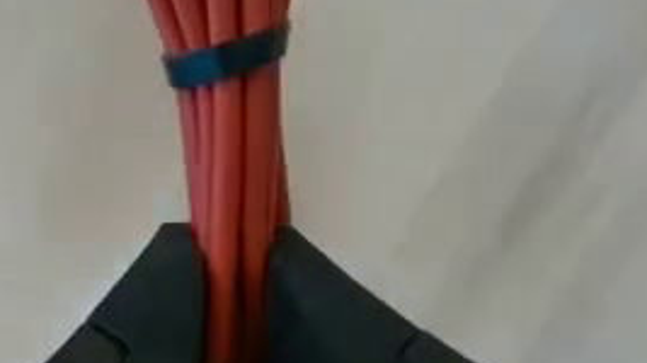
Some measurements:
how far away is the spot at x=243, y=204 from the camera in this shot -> Approx. 9.6cm.
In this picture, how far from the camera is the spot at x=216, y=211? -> Approx. 9.5cm.
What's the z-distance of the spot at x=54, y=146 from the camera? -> Approx. 18.3cm.
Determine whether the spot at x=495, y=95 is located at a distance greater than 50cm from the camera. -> Nope.
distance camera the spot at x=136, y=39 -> Approx. 18.3cm.
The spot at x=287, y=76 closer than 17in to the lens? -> Yep.
